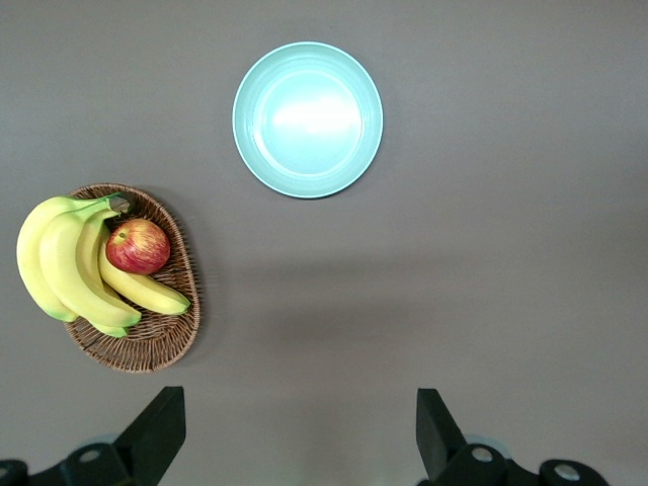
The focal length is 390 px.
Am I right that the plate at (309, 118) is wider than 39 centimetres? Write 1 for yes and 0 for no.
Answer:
0
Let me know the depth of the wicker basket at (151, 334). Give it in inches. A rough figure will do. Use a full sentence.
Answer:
The wicker basket at (151, 334) has a depth from the camera of 23 inches.
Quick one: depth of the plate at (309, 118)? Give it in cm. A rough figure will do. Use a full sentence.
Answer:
The distance from the camera to the plate at (309, 118) is 53 centimetres.
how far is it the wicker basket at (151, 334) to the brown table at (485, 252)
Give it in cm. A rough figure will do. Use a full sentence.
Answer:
The segment joining the wicker basket at (151, 334) and the brown table at (485, 252) has a length of 51 centimetres.
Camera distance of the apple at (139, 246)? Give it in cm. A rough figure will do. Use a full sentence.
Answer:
The apple at (139, 246) has a depth from the camera of 51 centimetres.
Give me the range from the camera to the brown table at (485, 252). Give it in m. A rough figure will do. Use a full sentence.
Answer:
The brown table at (485, 252) lies at roughly 0.56 metres from the camera.
